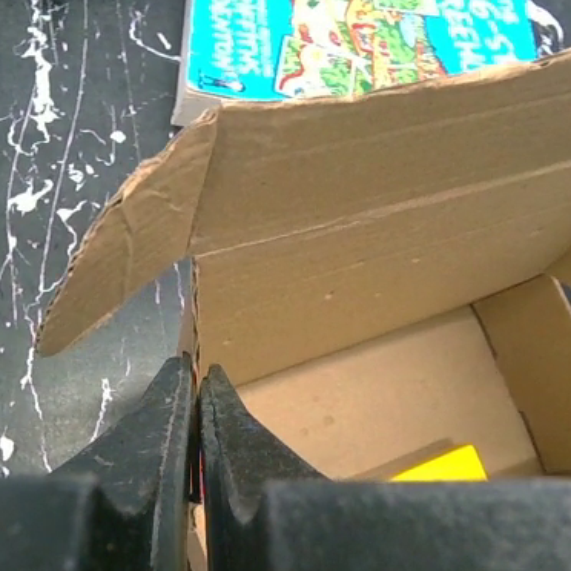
Q1. Is the gripper currently to the right of the yellow block at [458, 465], so that it must move left?
A1. No

Q2. Operator check: the box at [384, 243] left or right of TCP?
A2. Right

Q3. Work out how far the yellow block at [458, 465] is from the camera's viewpoint. Round it. Say it as you would aloud.
A3. Twenty-six centimetres

Q4. If we only count the gripper's forward direction, how far is the box at [384, 243] from the fingertips? Round it. Say it as you would aloud.
A4. Four centimetres

